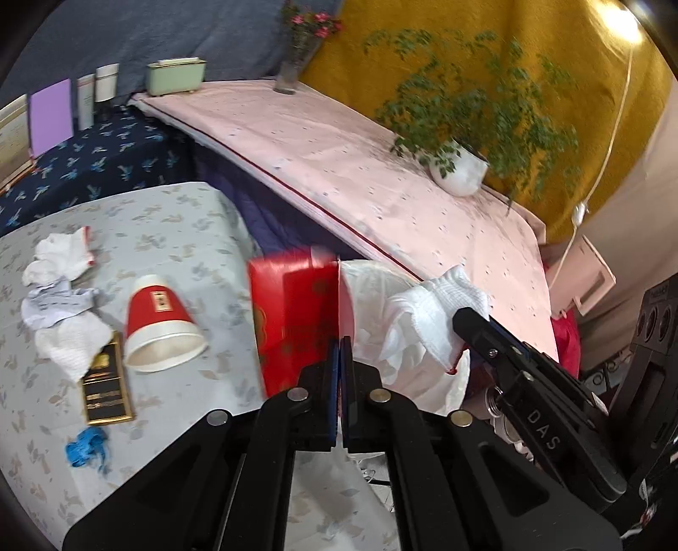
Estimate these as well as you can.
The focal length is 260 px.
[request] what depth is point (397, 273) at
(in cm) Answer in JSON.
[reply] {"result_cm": 38.2}
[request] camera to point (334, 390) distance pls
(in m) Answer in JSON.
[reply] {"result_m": 0.084}
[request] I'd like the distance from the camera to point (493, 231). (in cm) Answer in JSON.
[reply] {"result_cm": 61.0}
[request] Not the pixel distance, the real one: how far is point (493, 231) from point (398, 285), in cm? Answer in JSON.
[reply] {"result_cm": 41.3}
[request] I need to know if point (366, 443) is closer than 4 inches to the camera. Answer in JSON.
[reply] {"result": true}
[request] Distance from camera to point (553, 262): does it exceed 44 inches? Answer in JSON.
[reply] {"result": false}
